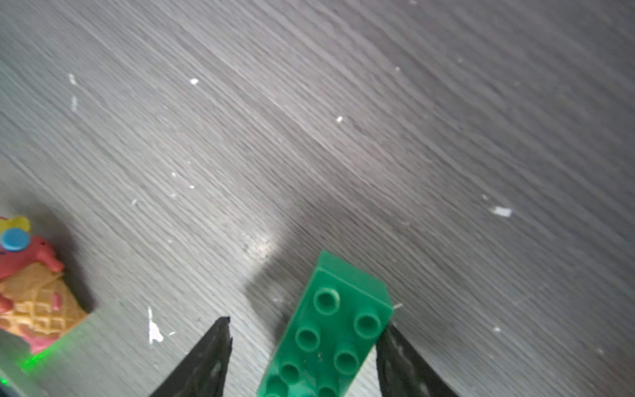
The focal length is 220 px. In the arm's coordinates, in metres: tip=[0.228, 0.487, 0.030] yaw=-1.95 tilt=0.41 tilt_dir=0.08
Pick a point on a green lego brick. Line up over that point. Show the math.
Green lego brick: at (342, 315)
Going straight down, the gripper lands at: (307, 327)
Error right in the image ≈ 0.015 m
Error up in the image ≈ 0.014 m
Image right, in the arm's axes = (cos(yaw), sin(yaw)) = (cos(-1.95), sin(-1.95)) = (-0.370, -0.929)
Image up, in the arm's axes = (-sin(yaw), cos(yaw)) = (0.929, -0.370)
Move = error right × image right + error up × image up = 0.015 × (-0.370, -0.929) + 0.014 × (0.929, -0.370) = (0.007, -0.019) m
New position = tip + move = (0.228, 0.487) + (0.007, -0.019) = (0.235, 0.468) m
Length of the move = √(0.007² + (-0.019)²) = 0.02025 m
Already lined up (within 0.02 m)? 0.02025 ≥ 0.02, so no
